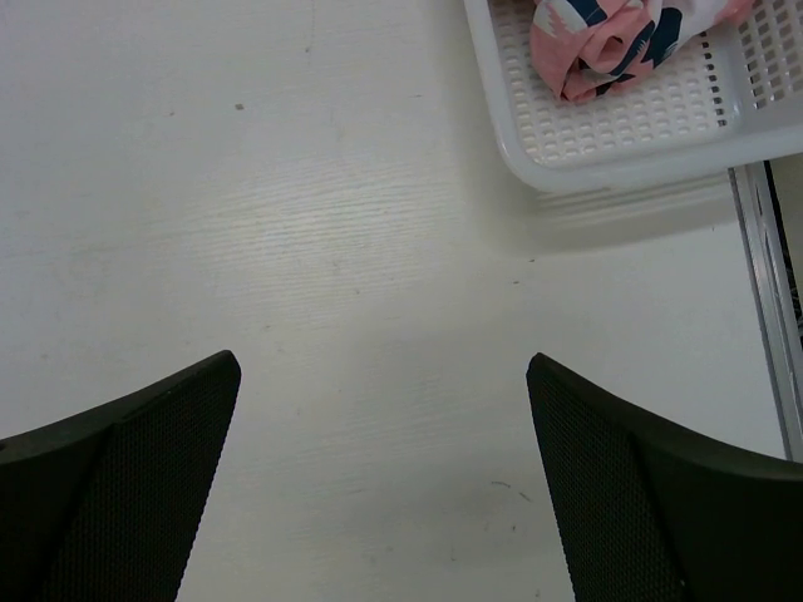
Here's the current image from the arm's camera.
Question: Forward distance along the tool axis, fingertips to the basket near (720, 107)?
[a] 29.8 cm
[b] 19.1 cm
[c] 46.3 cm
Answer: [a] 29.8 cm

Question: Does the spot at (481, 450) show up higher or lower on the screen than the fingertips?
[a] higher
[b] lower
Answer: [b] lower

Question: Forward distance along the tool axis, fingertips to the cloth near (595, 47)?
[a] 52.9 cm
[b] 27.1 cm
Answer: [b] 27.1 cm

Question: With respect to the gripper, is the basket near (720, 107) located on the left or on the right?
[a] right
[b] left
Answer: [a] right

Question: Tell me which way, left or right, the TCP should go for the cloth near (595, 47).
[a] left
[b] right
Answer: [b] right

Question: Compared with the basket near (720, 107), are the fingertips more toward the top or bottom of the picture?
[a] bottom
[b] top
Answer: [a] bottom

